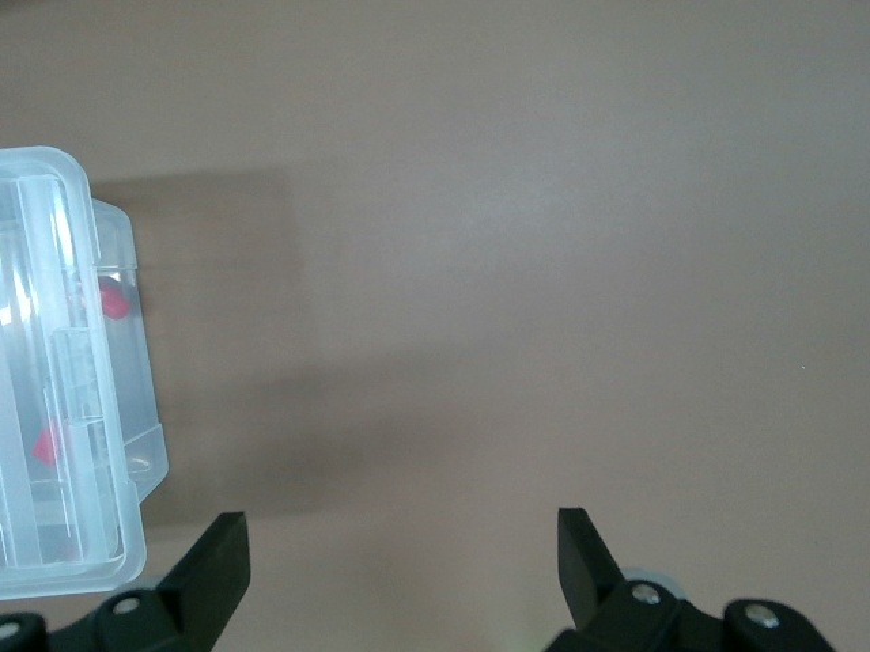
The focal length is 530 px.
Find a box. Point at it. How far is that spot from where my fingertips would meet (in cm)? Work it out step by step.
Where the fingertips would meet: at (403, 519), depth ~ 16.4 cm
Box: at (83, 448), depth ~ 47.6 cm
Forward = object depth - fingertip depth = 47.6 - 16.4 = 31.2 cm
Right of the fingertips ~ -31.4 cm
Down from the fingertips ~ 5.1 cm
Straight-line distance = sqrt(forward**2 + right**2 + down**2) = sqrt(31.2**2 + (-31.4)**2 + 5.1**2) = 44.6 cm
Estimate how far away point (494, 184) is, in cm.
60.5
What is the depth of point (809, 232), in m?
0.609
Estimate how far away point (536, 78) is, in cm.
59.1
